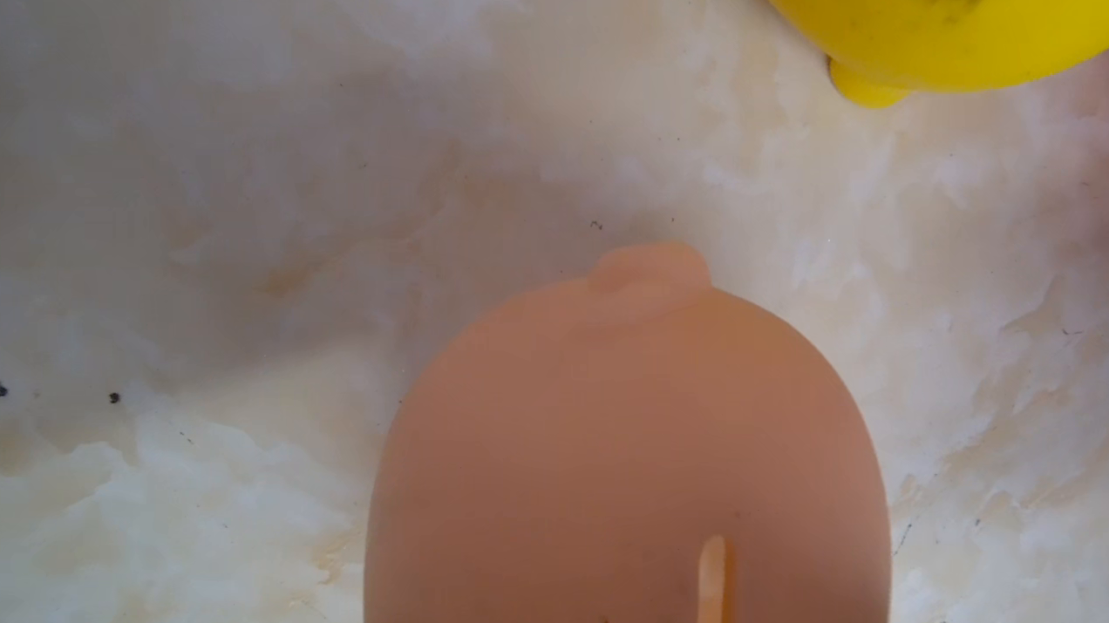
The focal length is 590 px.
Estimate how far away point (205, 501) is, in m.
0.158
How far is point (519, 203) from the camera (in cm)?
16.3
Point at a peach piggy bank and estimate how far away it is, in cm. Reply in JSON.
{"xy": [629, 511], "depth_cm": 8.0}
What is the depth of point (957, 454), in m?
0.201
